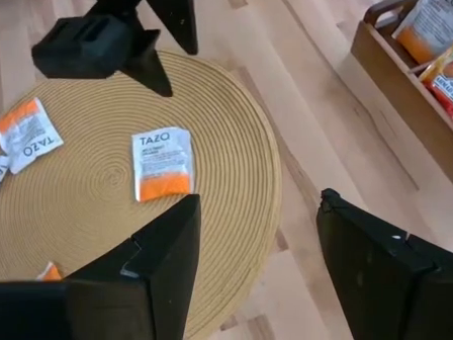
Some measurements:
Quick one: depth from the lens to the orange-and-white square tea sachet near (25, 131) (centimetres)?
38.8
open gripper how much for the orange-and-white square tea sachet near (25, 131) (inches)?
2.5
